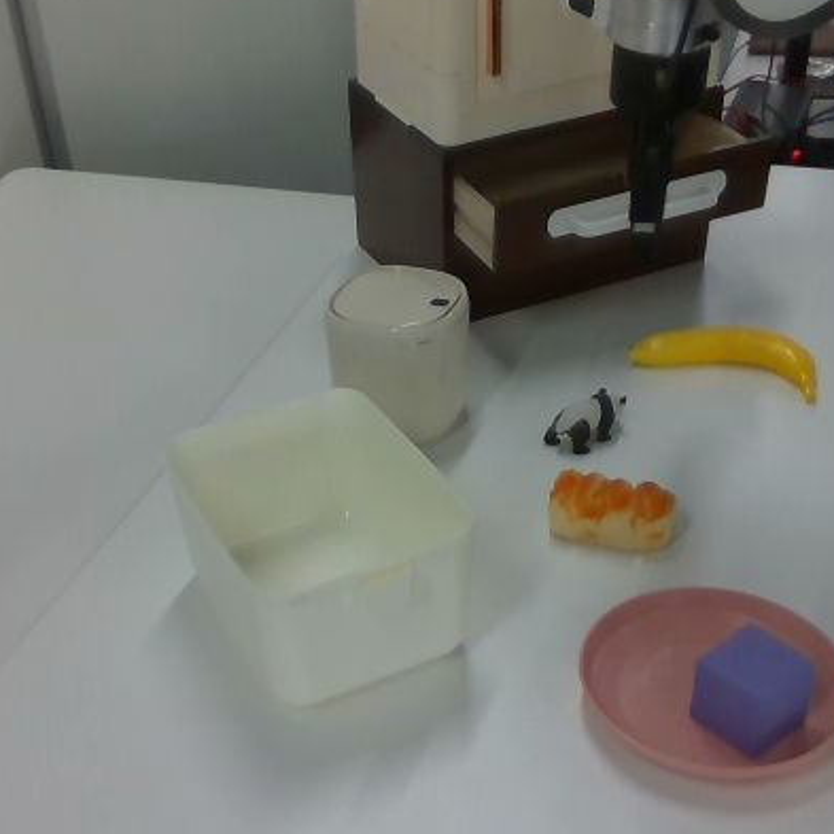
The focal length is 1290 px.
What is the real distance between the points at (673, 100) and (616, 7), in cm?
8.5
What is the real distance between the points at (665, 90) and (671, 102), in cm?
1.2
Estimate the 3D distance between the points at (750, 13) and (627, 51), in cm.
17.0
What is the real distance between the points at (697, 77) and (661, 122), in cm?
4.1
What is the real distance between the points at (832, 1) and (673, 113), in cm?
19.2
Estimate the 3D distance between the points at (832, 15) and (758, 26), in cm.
4.6
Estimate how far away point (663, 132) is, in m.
1.019
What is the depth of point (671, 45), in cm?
96.3
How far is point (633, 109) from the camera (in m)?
1.014
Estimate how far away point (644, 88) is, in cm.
99.7
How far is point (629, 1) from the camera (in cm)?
95.4
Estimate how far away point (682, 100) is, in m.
1.002
